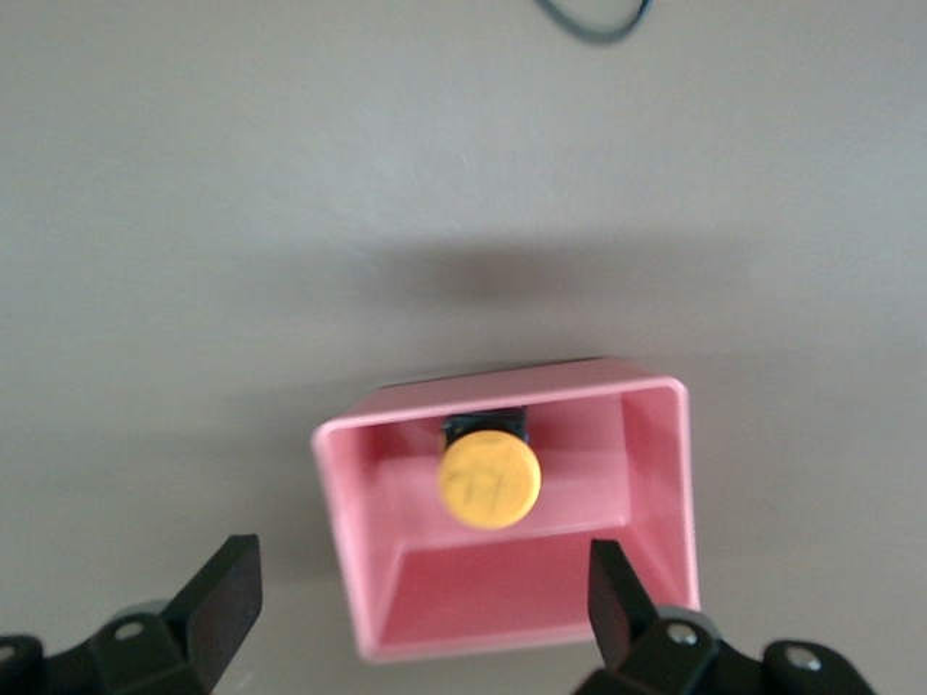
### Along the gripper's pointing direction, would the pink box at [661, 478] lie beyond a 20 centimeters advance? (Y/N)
N

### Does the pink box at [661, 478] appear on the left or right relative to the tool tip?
My answer: right.

